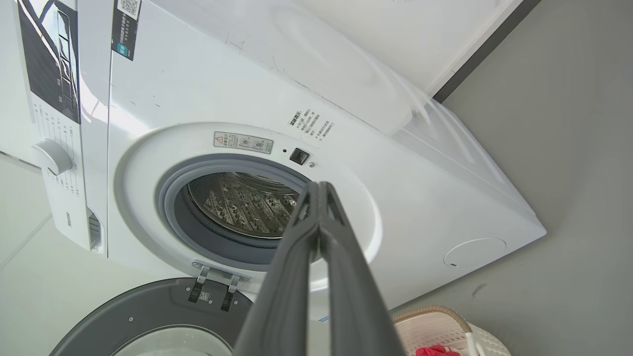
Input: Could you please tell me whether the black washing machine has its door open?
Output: The door is open, but the machine is white.
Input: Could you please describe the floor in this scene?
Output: A plain grey floor.
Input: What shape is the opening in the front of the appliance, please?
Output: Round.
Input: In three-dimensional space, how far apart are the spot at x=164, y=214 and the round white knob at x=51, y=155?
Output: 0.189 m
